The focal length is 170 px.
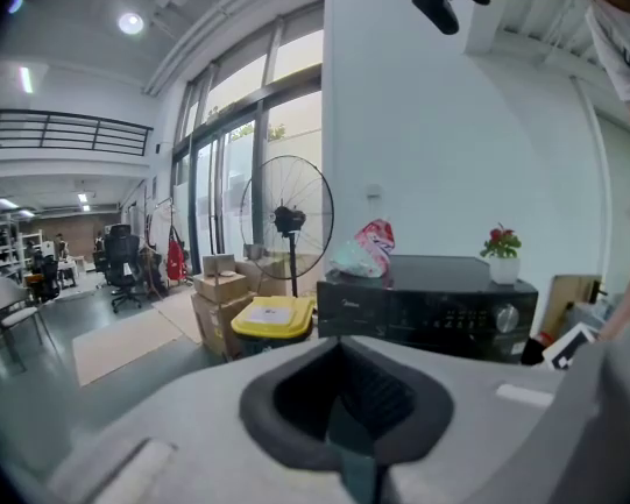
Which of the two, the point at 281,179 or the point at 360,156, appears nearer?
the point at 360,156

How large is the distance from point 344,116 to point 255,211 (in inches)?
51.09

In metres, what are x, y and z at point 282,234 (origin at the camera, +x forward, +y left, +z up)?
(1.150, 0.216, 0.115)

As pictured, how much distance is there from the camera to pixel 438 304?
1.068 feet

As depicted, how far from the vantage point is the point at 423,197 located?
3.081 ft

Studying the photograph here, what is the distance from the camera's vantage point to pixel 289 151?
168.6cm

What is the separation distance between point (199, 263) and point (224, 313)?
210.7 centimetres

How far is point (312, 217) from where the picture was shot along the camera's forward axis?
152.6cm

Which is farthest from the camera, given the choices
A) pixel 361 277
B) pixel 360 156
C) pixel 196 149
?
pixel 196 149

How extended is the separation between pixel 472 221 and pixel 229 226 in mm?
2484

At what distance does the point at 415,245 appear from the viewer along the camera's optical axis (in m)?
1.007

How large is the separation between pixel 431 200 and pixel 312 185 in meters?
1.005

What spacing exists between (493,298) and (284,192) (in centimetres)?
175.1

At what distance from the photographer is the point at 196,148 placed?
7.996ft

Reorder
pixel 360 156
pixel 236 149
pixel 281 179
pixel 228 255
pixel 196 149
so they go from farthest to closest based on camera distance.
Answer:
pixel 196 149 → pixel 236 149 → pixel 281 179 → pixel 228 255 → pixel 360 156

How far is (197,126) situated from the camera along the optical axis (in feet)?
7.772

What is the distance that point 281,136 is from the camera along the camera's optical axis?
5.637 feet

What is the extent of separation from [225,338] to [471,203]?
5.866 ft

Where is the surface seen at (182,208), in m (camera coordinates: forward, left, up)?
(2.740, 2.390, 0.761)

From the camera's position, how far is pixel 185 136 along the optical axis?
8.333 feet

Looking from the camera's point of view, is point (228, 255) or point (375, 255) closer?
point (375, 255)

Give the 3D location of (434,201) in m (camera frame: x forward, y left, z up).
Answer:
(0.911, -0.732, 0.312)
